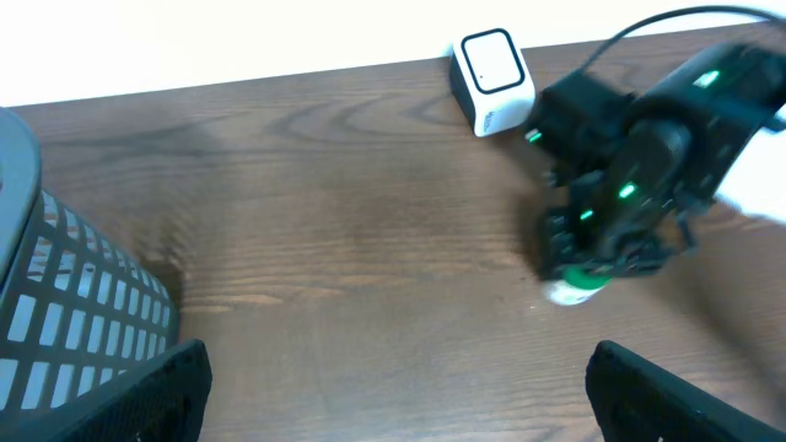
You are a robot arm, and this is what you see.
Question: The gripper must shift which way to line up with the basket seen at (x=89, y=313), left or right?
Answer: left

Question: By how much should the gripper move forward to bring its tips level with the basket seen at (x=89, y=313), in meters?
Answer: 0.158

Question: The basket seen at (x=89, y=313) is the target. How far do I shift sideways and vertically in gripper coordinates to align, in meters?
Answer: left: 0.224, down: 0.115

